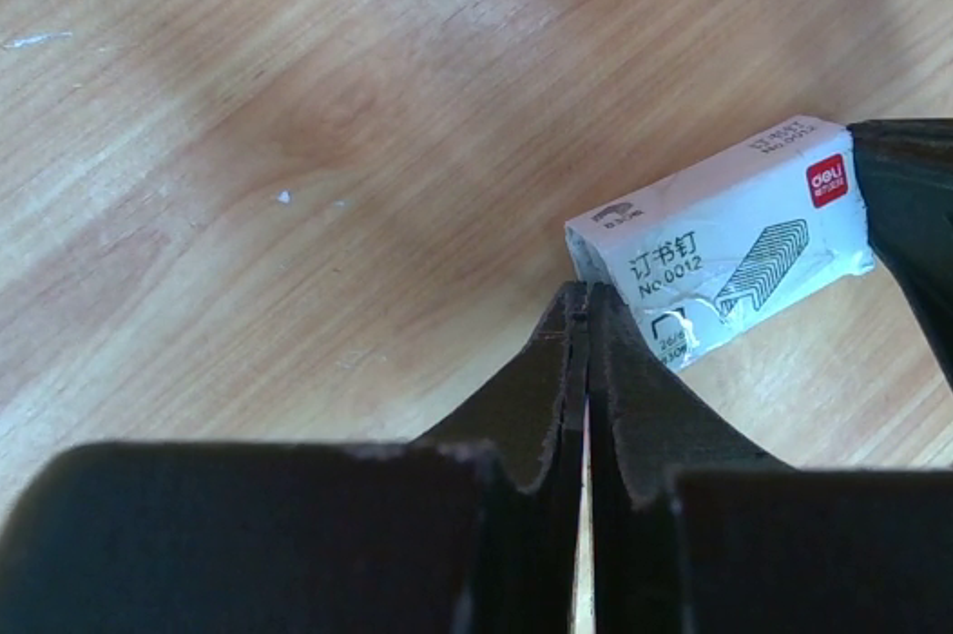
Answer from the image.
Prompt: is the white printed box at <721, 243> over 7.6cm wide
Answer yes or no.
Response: No

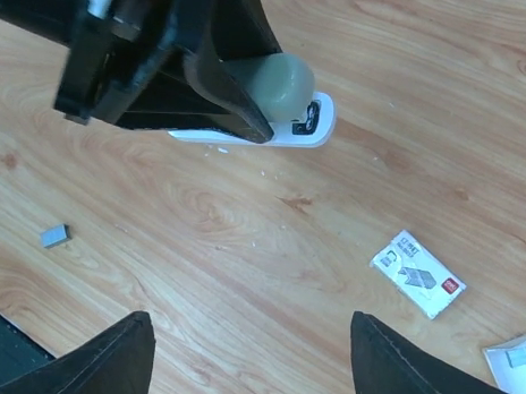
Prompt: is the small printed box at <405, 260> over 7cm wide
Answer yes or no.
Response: No

